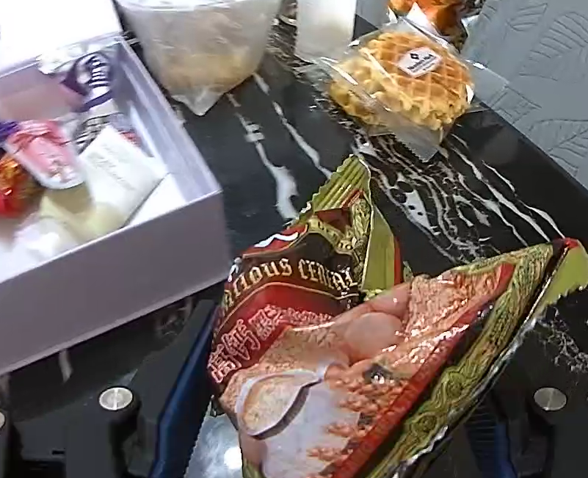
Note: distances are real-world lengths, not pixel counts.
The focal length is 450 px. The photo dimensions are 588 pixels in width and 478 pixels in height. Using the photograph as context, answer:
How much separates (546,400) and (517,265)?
2.8 cm

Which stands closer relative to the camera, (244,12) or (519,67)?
(244,12)

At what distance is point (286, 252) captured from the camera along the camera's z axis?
10.4 cm

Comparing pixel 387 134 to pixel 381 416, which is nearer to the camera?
pixel 381 416

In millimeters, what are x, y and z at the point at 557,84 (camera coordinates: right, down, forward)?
(337, -192, 481)

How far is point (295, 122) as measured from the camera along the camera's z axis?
0.335 metres

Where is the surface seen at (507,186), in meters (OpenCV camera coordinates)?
(0.149, -0.035, 0.289)

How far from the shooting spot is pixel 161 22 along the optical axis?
0.977 feet

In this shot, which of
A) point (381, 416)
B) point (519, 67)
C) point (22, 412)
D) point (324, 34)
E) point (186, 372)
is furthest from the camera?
point (519, 67)

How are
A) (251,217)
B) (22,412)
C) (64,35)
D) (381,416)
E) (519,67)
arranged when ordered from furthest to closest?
1. (519,67)
2. (64,35)
3. (251,217)
4. (22,412)
5. (381,416)

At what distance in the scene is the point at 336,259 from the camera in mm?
109

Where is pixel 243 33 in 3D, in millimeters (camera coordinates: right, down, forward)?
(-41, -156, 318)

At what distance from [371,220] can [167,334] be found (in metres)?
0.137

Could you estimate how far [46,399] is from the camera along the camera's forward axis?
186 millimetres

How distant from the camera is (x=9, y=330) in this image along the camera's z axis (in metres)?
0.179

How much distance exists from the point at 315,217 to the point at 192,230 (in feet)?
0.330

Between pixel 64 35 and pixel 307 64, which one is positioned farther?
pixel 307 64

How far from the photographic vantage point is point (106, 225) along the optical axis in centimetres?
24.1

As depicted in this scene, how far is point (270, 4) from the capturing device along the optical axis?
32.7cm

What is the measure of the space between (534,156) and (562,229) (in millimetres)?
80

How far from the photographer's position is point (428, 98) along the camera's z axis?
0.285m

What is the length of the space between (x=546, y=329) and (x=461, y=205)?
100 mm

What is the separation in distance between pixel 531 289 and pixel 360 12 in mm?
662
